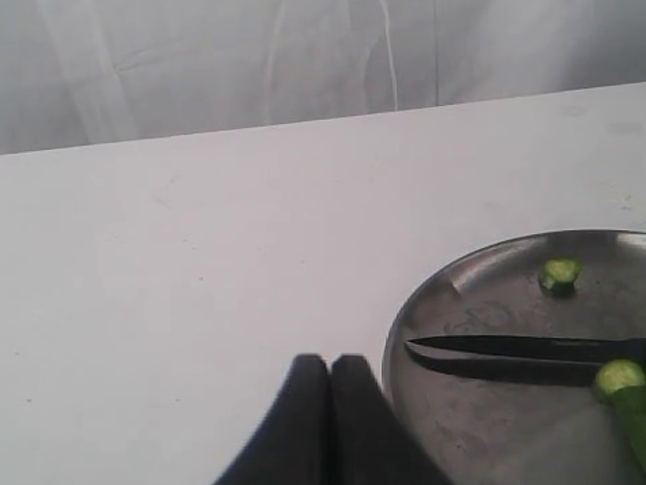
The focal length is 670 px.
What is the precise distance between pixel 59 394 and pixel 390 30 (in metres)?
0.490

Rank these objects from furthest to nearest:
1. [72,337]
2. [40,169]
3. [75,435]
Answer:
[40,169]
[72,337]
[75,435]

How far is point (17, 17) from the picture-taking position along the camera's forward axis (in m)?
0.652

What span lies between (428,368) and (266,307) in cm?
10.7

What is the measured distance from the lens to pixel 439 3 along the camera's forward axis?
673 mm

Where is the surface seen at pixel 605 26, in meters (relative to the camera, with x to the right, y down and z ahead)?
(0.294, -0.225, 0.699)

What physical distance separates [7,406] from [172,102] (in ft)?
1.392

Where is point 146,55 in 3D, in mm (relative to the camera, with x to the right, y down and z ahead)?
(-178, -189, 673)

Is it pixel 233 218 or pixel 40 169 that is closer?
pixel 233 218

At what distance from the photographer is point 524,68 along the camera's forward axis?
71.5cm

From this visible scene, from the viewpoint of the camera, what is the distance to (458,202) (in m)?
0.481

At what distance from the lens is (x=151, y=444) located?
311 mm

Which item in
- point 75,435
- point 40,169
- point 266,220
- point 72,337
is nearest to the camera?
point 75,435

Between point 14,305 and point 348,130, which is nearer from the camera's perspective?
point 14,305

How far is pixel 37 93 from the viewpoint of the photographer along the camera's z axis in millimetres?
691

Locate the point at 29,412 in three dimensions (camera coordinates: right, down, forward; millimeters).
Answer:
(-145, 84, 337)

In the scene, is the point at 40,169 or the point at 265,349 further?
the point at 40,169

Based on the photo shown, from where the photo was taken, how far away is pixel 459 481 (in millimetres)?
277

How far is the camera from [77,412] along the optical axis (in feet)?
1.096

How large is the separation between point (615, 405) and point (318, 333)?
0.149 meters

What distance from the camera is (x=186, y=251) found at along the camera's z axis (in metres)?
0.463

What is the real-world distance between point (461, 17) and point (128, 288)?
44.9cm

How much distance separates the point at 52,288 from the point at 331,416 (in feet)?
1.265
